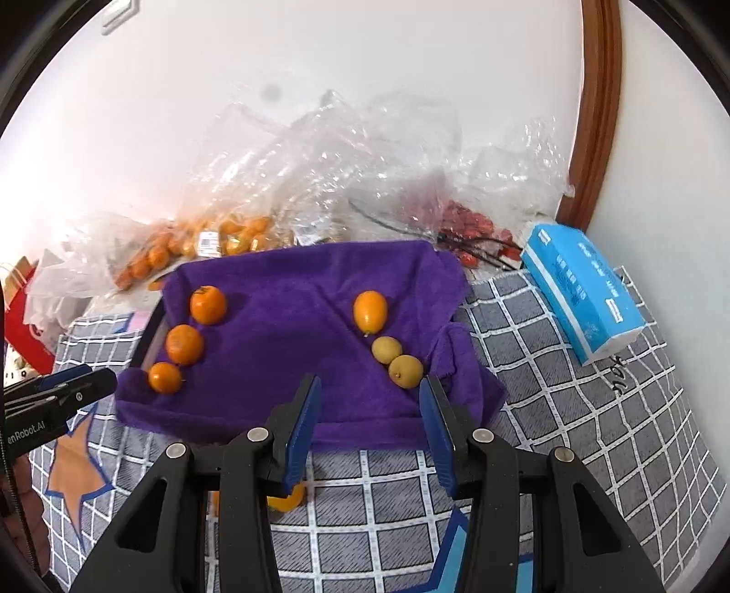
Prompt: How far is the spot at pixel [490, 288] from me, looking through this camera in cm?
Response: Around 29.1 centimetres

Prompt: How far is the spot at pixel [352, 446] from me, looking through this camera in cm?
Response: Around 18.4 centimetres

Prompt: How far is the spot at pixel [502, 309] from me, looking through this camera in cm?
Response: Around 27.5 centimetres

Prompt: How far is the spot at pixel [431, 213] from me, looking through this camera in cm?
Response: Around 30.3 centimetres

